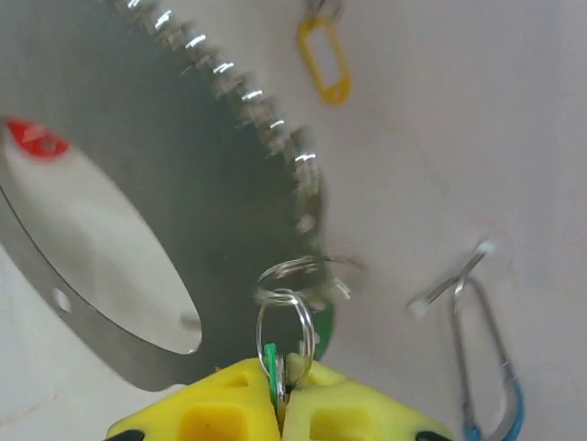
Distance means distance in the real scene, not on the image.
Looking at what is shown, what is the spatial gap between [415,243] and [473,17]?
0.518ft

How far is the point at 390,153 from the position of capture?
274mm

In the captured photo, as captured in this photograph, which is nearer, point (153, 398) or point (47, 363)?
point (47, 363)

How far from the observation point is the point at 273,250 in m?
0.103

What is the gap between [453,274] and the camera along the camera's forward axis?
1.037 ft

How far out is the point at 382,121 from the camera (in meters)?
0.269

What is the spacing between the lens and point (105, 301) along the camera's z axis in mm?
197

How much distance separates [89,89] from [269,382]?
87 millimetres

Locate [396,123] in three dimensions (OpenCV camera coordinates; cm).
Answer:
(6.4, -6.0, 27.5)

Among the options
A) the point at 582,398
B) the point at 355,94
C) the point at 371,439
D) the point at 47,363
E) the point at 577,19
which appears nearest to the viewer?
the point at 371,439

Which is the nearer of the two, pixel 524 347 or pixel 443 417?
pixel 443 417

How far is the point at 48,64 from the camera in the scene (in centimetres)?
11.8

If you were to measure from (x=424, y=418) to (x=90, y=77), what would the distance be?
108 millimetres

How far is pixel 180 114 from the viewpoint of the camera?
100 mm

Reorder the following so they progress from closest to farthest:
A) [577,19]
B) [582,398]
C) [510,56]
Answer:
[510,56]
[577,19]
[582,398]

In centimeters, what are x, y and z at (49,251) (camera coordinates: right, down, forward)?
(-10.6, 1.3, 18.3)

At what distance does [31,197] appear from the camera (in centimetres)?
17.7

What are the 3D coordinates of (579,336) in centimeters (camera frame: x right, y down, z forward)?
(26.7, 10.8, 41.5)

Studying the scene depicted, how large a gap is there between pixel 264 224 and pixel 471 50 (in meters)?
0.265

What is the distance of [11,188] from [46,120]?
0.063 metres

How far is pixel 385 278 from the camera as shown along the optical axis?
28.3cm

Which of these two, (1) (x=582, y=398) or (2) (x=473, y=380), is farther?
(1) (x=582, y=398)
